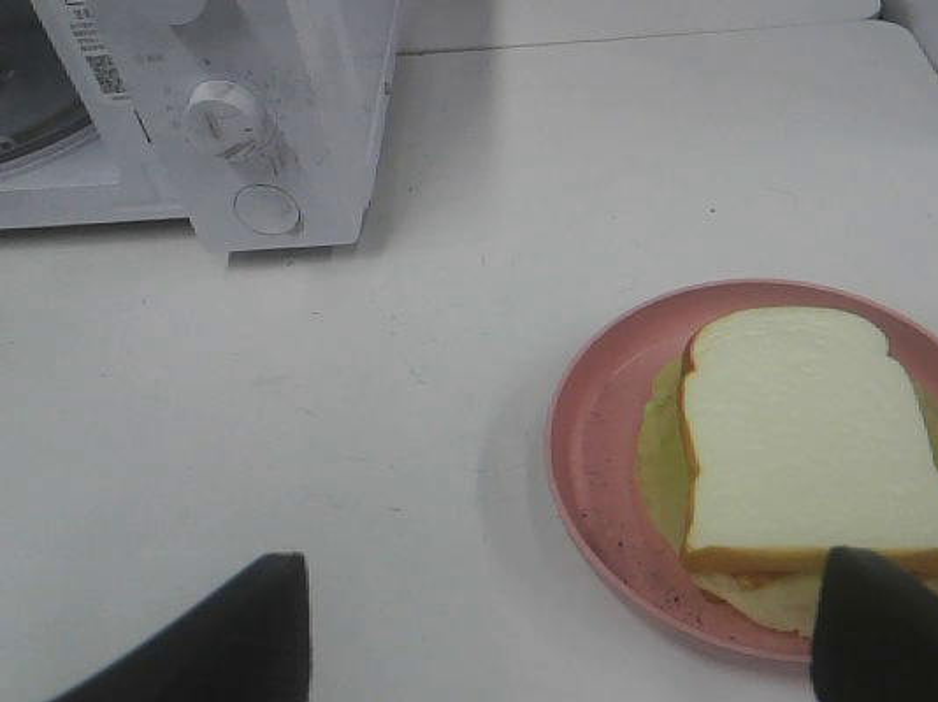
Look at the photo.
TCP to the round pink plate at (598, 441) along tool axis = 29cm
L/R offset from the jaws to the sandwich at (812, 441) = right: 11cm
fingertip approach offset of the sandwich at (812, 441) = 23cm
